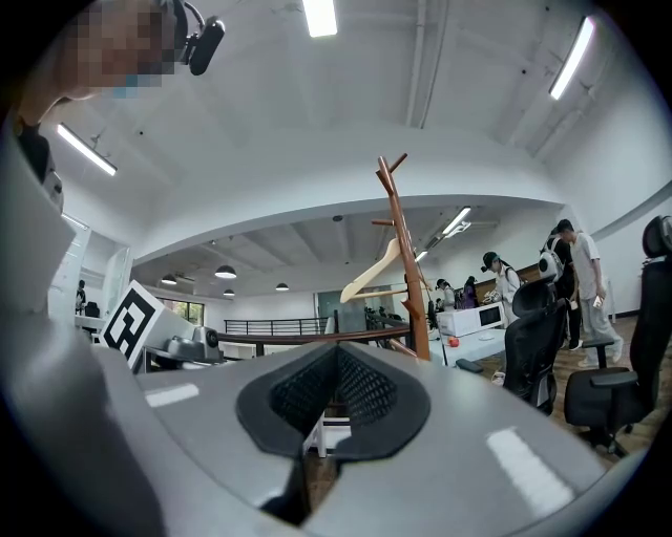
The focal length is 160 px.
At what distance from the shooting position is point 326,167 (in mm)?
1578

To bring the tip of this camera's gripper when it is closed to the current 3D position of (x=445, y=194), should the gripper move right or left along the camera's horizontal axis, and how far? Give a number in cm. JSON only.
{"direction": "right", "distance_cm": 106.2}

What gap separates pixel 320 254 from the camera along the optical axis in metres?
5.518

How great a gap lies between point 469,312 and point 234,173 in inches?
128.05

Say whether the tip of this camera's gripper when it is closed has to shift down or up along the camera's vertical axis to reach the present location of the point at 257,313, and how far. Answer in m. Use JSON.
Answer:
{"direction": "down", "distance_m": 1.988}

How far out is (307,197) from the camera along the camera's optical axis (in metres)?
1.468

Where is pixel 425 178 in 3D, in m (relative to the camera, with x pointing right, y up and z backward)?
(0.902, 0.903, -1.404)

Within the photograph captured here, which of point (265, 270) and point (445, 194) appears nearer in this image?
point (445, 194)

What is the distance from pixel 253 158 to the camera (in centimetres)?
175.6

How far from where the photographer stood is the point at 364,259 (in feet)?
20.297

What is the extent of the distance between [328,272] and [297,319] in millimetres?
2278

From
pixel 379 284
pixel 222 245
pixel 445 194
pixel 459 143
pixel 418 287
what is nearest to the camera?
pixel 418 287

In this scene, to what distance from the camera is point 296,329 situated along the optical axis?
628.7 cm

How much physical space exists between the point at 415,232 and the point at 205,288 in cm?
785.7

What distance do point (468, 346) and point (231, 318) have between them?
813.0cm

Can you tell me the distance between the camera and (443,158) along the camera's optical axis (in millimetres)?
1479

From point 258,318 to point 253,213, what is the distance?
5.990 metres

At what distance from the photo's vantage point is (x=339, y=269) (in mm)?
6185

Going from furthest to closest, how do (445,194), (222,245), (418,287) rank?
(222,245) > (445,194) > (418,287)

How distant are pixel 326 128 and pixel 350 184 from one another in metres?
1.136

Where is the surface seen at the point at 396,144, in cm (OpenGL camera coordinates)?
(70.6, 149.4, -160.2)

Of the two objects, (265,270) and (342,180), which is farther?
(265,270)

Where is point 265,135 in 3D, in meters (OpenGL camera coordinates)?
(-1.071, 1.893, -1.798)

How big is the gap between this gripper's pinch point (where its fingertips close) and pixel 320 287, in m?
5.927

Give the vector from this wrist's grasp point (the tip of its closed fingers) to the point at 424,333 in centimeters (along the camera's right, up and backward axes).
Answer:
(22.1, -11.6, -24.4)

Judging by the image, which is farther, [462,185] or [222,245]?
[222,245]

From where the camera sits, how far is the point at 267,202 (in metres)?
1.516
